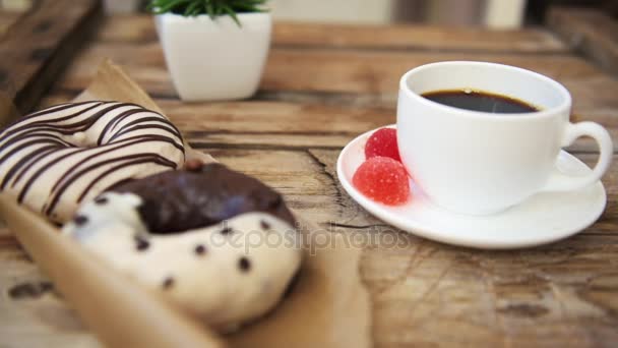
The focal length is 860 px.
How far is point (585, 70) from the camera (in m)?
0.69
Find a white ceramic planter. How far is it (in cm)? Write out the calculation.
Position in the image: (214, 54)
Endpoints: (164, 52), (266, 55)
Apparent size = sqrt((266 - 164)^2 + (55 - 52)^2) = 102 px
Actual size: about 7.1 cm
Distance from the camera = focal length * actual size / apparent size = 860 * 7.1 / 102 = 59.9 cm
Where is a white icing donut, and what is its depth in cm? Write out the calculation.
Position in the image: (195, 258)
Endpoints: (65, 226), (289, 281)
Apparent size = sqrt((289 - 65)^2 + (281 - 226)^2) = 231 px
Actual size: about 9.9 cm
Distance from the camera = focal length * actual size / apparent size = 860 * 9.9 / 231 = 36.9 cm
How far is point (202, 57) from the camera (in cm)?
59.5
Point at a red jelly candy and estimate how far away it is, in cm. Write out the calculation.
Position in the image: (382, 180)
Endpoints: (357, 169), (409, 192)
Apparent size = sqrt((409 - 357)^2 + (192 - 169)^2) = 57 px
Actual size: about 3.0 cm
Distance from the camera = focal length * actual size / apparent size = 860 * 3.0 / 57 = 45.3 cm
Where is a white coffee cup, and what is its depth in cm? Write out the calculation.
Position in the image: (489, 138)
Endpoints: (397, 124), (611, 155)
Apparent size = sqrt((611 - 397)^2 + (155 - 124)^2) = 216 px
Actual size: about 10.9 cm
Distance from the camera = focal length * actual size / apparent size = 860 * 10.9 / 216 = 43.4 cm
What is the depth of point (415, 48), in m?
0.74
